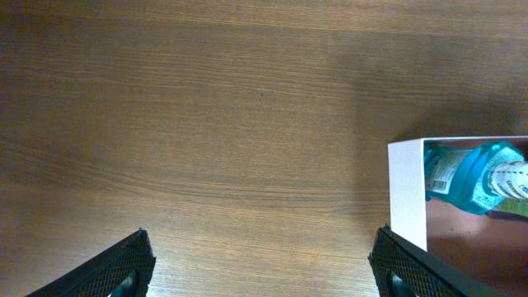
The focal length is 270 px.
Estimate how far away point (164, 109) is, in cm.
41.2
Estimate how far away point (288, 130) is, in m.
0.399
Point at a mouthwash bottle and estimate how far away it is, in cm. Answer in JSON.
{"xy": [475, 176], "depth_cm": 26.0}
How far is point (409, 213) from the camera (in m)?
0.324
